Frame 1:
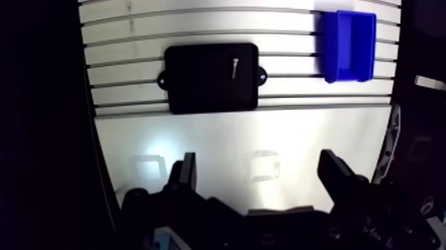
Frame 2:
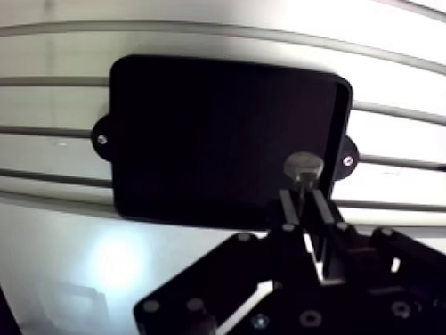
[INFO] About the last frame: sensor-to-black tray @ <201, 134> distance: 28.5 centimetres
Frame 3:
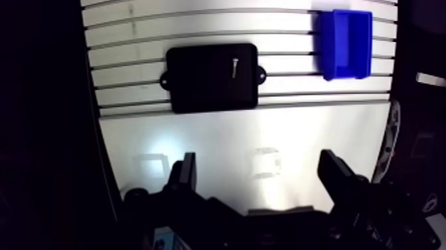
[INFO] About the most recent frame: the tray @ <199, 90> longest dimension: 24.3 centimetres
